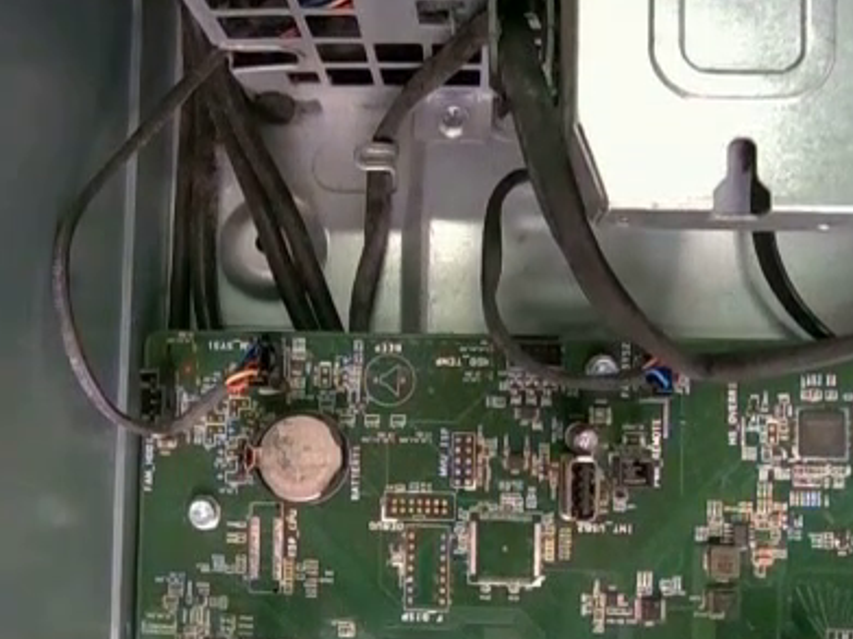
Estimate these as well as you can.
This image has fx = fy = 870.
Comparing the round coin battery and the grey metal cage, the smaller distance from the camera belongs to the grey metal cage.
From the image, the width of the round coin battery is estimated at 21 millimeters.
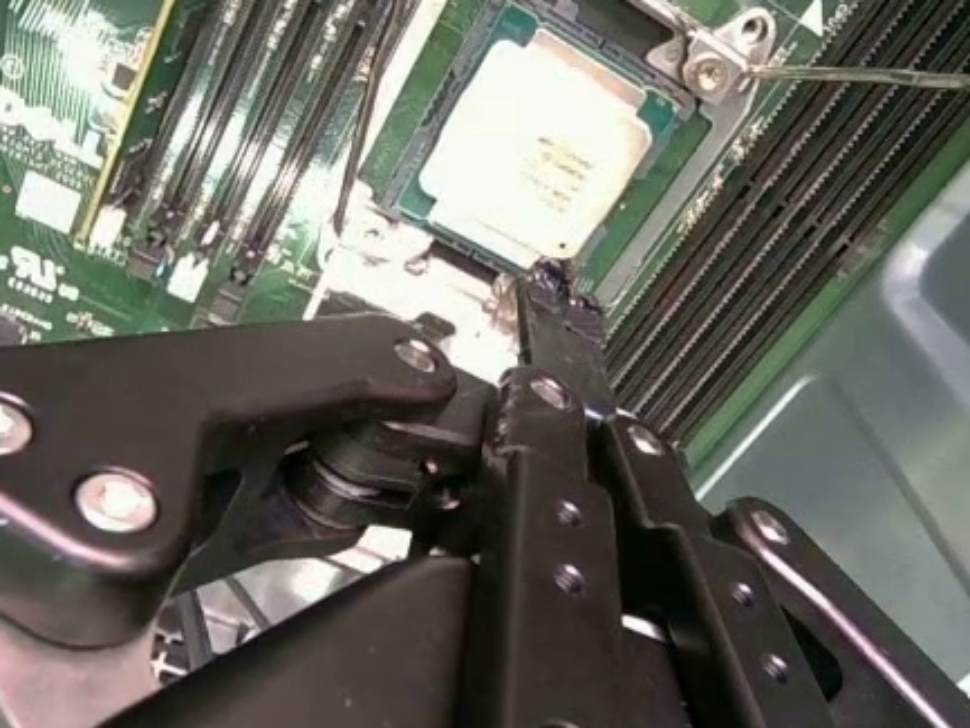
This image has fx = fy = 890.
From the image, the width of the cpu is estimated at 42 millimeters.
